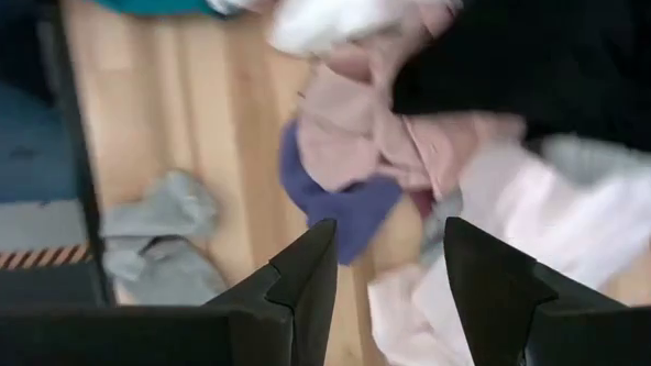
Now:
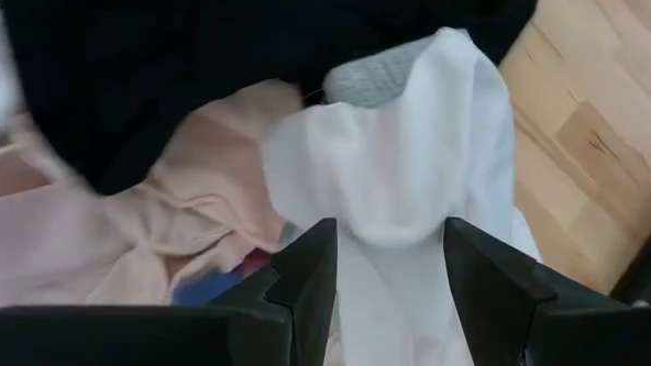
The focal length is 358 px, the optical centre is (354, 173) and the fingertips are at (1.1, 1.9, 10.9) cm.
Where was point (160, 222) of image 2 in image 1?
[393, 136]
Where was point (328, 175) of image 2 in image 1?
[514, 197]
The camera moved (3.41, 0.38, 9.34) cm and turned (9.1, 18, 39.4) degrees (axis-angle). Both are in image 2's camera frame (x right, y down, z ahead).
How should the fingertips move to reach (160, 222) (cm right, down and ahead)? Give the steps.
Same point in image 1: (393, 136)
Lens distortion: small
Without the rotation = (393, 136) rotated by (-9.1, -18, -39.4) degrees = (274, 210)
Shift in x = 274 - 160 = 114 px
Pixels from centre = 274 - 354 = -80 px
Depth = (focal length * move right - pixels from centre * move ahead) / shift = (358 * 3.41 - (-80) * 9.34) / 114 = (1220.78 - (-747.2)) / 114 = 1967.98 / 114 = 17.3 cm
Right of the camera = (x - centre x) * depth / focal length = (160 - 354) * 17.3 / 358 = -9.4 cm
Down from the camera = (y - centre y) * depth / focal length = (222 - 173) * 17.3 / 358 = 2.4 cm
Offset = (right, down, depth) - fingertips = (-9.4, 2.4, 17.3) - (1.1, 1.9, 10.9) = (-10.5, 0.5, 6.4) cm
If I closed now, would that point be between the fingertips? no
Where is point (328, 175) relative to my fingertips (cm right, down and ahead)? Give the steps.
Same point in image 1: (514, 197)
Lens distortion: small
Without the rotation = (514, 197) rotated by (-9.1, -18, -39.4) degrees = (399, 183)
Shift in x = 399 - 328 = 71 px
Pixels from centre = 399 - 354 = 45 px
Depth = (focal length * move right - pixels from centre * move ahead) / shift = (358 * 3.41 - 45 * 9.34) / 71 = (1220.78 - 420.3) / 71 = 800.48 / 71 = 11.3 cm
Right of the camera = (x - centre x) * depth / focal length = (328 - 354) * 11.3 / 358 = -0.8 cm
Down from the camera = (y - centre y) * depth / focal length = (175 - 173) * 11.3 / 358 = 0.1 cm
Offset = (right, down, depth) - fingertips = (-0.8, 0.1, 11.3) - (1.1, 1.9, 10.9) = (-1.9, -1.8, 0.4) cm
If I closed now, would that point be between the fingertips? maybe
